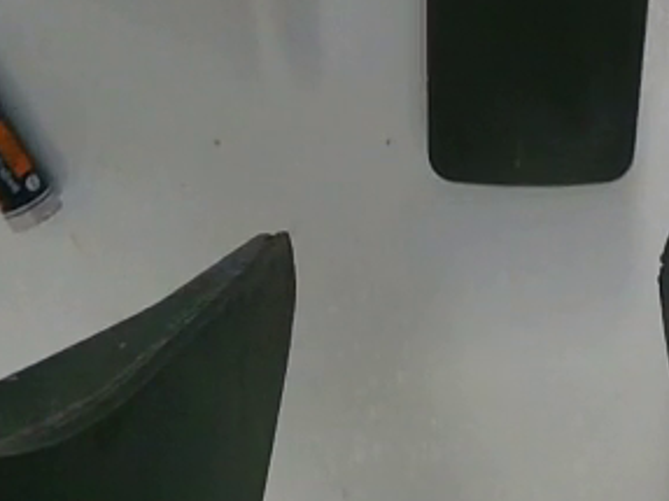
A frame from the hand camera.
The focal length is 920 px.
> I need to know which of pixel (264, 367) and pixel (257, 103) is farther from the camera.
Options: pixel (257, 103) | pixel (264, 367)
pixel (257, 103)
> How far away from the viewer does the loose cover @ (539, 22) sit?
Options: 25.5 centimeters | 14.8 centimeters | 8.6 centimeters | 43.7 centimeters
14.8 centimeters
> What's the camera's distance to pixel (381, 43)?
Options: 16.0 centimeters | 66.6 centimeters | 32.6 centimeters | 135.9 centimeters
16.0 centimeters
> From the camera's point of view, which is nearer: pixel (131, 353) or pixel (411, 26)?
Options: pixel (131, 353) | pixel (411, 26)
pixel (131, 353)
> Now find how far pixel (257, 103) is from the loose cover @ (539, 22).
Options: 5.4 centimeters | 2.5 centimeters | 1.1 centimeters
5.4 centimeters
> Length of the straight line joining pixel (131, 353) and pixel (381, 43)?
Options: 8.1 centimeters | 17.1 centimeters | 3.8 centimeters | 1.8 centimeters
8.1 centimeters
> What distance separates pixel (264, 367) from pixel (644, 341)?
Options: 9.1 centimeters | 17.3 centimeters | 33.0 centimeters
9.1 centimeters
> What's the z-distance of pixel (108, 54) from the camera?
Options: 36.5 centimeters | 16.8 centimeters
16.8 centimeters
